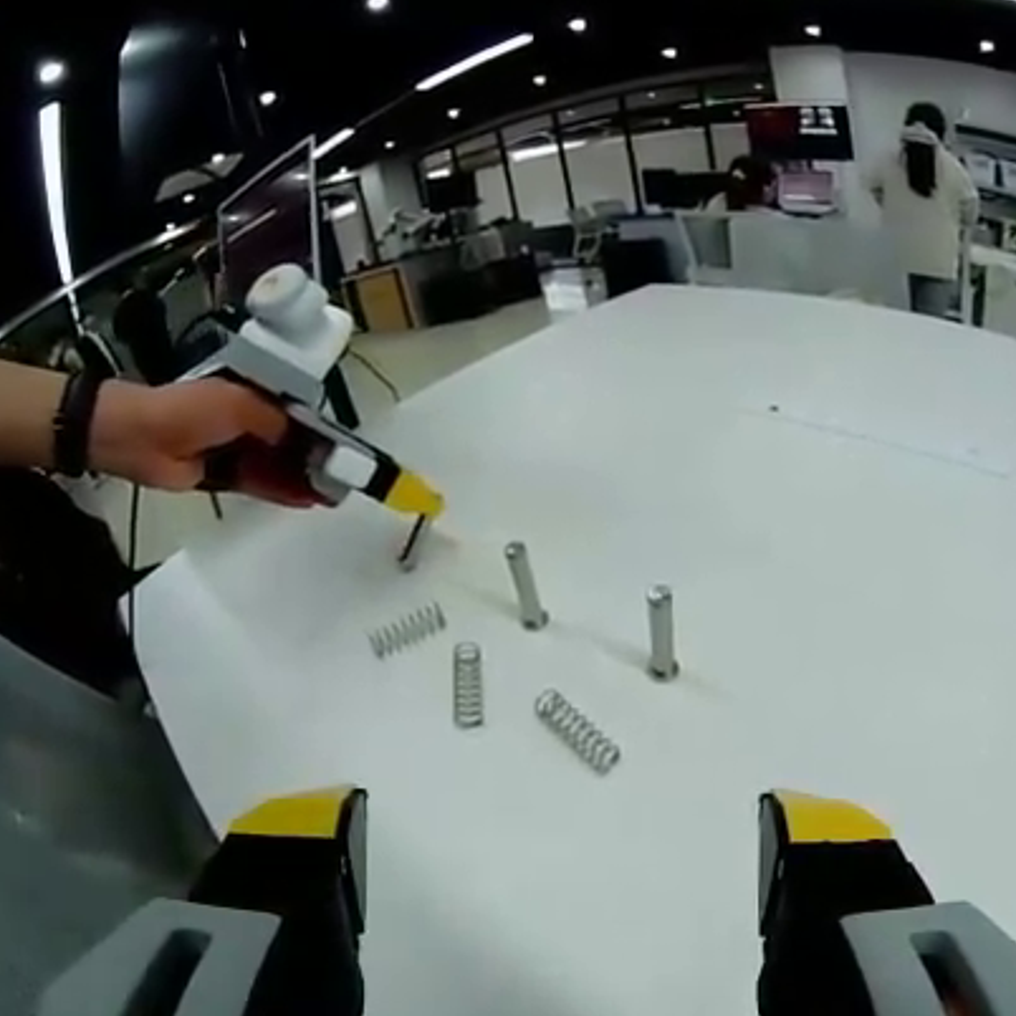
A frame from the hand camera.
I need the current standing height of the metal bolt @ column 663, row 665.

5.7 centimetres

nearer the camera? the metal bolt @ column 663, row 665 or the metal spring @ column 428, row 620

the metal bolt

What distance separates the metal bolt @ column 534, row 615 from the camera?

32.0 centimetres

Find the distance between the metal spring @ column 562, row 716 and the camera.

26.4 centimetres

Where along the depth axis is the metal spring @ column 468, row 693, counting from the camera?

28.9 centimetres

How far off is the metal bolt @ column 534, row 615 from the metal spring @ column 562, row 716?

7.5 centimetres

